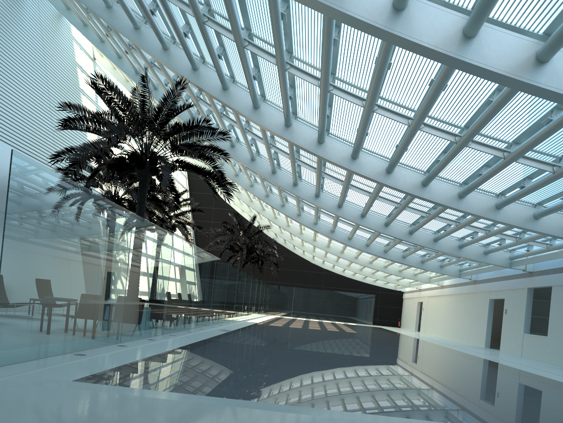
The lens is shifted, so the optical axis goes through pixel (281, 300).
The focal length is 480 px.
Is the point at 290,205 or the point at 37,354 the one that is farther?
the point at 290,205

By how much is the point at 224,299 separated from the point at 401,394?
14.4m

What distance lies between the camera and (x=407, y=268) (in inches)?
1096

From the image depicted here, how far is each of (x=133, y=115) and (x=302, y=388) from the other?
9325mm

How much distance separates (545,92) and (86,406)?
6486 mm

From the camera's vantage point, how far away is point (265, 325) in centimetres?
2358

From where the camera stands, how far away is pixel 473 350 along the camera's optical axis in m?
19.5

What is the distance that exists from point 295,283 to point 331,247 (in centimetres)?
1308

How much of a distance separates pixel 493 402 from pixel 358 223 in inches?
471

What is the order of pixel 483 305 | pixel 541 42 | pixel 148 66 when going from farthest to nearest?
pixel 483 305, pixel 148 66, pixel 541 42

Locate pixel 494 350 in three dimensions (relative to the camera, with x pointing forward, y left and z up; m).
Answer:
(21.00, -9.33, -2.15)

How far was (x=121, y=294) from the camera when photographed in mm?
9502

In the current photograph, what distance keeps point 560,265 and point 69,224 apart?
15129 mm

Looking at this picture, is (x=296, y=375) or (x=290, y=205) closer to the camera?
(x=296, y=375)

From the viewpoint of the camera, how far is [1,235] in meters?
15.6

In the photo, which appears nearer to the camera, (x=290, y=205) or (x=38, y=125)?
(x=38, y=125)

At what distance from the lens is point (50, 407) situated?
427 centimetres

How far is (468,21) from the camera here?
19.2 feet

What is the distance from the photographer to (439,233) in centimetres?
1814

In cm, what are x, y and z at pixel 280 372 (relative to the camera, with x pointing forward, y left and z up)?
(818, 2, -121)

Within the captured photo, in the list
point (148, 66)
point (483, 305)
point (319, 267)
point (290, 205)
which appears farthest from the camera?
point (319, 267)

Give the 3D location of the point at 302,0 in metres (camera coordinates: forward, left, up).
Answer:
(6.33, -0.28, 3.96)

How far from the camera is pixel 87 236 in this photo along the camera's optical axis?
784 centimetres
